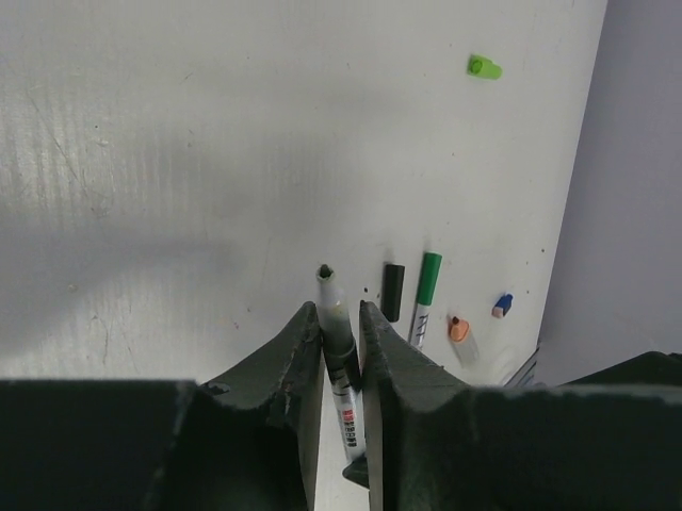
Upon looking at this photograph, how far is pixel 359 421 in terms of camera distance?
0.481 ft

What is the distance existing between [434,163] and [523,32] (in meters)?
0.183

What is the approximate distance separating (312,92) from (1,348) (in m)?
0.158

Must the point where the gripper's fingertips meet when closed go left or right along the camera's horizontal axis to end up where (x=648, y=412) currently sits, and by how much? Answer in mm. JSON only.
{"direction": "right", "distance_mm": 24}

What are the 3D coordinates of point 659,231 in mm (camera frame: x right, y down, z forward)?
(477, -42, 620)

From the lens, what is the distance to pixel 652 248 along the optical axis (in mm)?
628

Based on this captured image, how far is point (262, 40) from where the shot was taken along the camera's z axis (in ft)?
0.564

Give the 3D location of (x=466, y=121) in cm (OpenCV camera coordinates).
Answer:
(9.8, -10.9, 32.7)

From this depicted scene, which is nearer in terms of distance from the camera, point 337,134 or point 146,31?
point 146,31

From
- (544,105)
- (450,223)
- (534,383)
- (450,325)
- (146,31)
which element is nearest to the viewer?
(146,31)

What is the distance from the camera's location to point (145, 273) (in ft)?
0.513

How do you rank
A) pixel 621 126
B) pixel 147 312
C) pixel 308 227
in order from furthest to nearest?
pixel 621 126 > pixel 308 227 > pixel 147 312

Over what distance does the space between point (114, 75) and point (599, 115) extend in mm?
706

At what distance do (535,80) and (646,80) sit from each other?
305 mm

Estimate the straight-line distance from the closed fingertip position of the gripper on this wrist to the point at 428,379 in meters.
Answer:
0.072

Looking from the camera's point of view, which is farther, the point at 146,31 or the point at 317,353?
the point at 146,31

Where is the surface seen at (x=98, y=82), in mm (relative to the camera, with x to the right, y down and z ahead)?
(-77, -56, 130)

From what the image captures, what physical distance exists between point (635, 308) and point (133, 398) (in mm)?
793

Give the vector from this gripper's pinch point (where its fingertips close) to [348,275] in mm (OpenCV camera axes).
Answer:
(4, -9, 106)

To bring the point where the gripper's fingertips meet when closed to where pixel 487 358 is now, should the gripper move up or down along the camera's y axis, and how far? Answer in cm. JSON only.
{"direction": "down", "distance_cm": 10.3}

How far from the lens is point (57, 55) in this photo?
0.121m

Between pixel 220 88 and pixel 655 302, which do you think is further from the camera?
pixel 655 302

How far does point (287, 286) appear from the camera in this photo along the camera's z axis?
217 mm

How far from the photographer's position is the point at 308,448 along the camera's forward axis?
8.4 centimetres

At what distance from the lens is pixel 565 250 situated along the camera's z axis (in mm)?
702

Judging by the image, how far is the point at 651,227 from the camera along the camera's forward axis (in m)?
0.624

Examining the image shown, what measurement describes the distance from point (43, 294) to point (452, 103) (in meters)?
0.277
